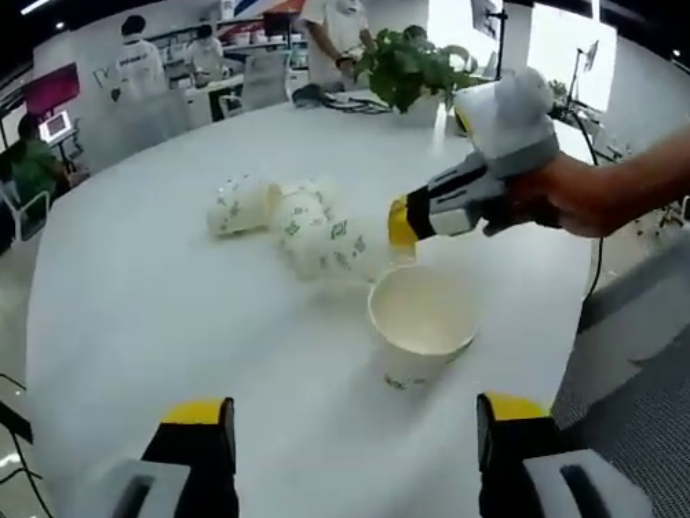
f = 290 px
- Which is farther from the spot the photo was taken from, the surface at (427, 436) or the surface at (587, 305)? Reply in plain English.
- That's the surface at (587, 305).
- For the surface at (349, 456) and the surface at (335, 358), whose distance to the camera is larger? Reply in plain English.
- My answer is the surface at (335, 358).
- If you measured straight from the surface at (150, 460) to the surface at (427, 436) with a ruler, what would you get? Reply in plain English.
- I get 208 mm.
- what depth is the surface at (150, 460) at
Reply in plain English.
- Its depth is about 52 mm.
